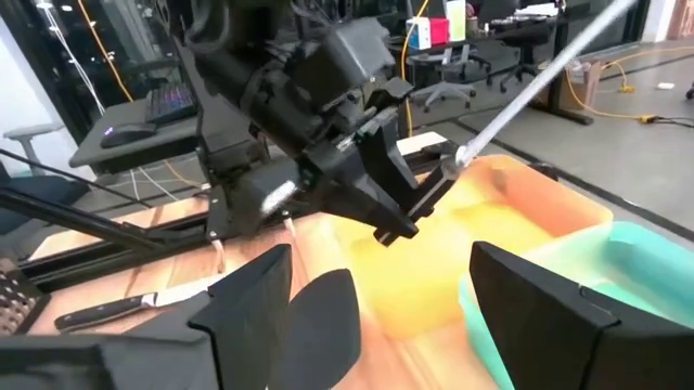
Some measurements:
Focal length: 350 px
> How far the fingers are from the knife seen at x=104, y=313 (millimeters)?
449
